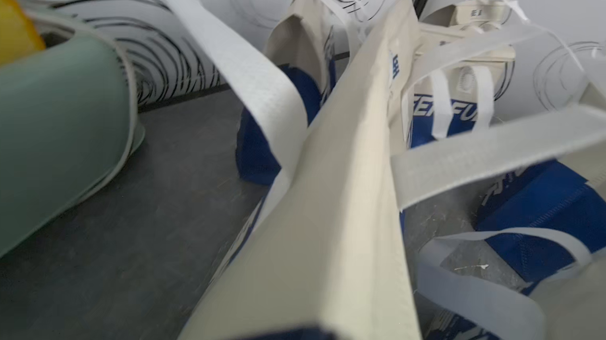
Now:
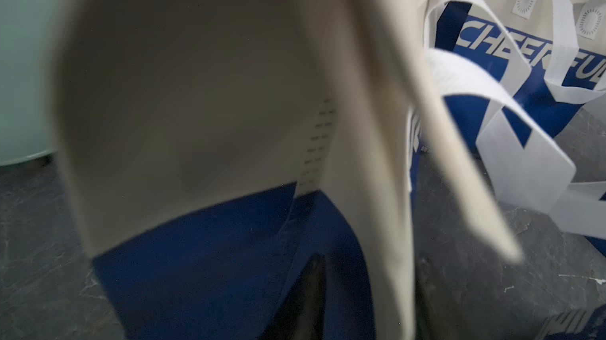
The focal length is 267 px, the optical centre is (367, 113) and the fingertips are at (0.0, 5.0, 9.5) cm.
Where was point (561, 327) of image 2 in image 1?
[438, 324]
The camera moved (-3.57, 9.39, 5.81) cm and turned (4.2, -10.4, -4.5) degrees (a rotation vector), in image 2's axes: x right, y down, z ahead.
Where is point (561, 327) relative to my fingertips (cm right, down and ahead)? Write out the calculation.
In image 1: (438, 324)
Lens distortion: small
Without the rotation = (438, 324) rotated by (-4.2, 10.4, 4.5) degrees = (480, 381)
Shift in x = 480 - 561 = -81 px
Pixels from centre = 480 - 367 = 113 px
Depth = (focal length * move right - pixels from centre * move ahead) / shift = (267 * (-3.57) - 113 * 5.81) / (-81) = (-953.19 - 656.53) / (-81) = -1609.72 / (-81) = 19.9 cm
Right of the camera ≈ 14.5 cm
Down from the camera ≈ 15.1 cm
From the fingertips = (right, down, depth) - fingertips = (14.5, 15.1, 19.9) - (0.0, 5.0, 9.5) = (14.5, 10.1, 10.4) cm
If I closed now, would that point be between the fingertips? no
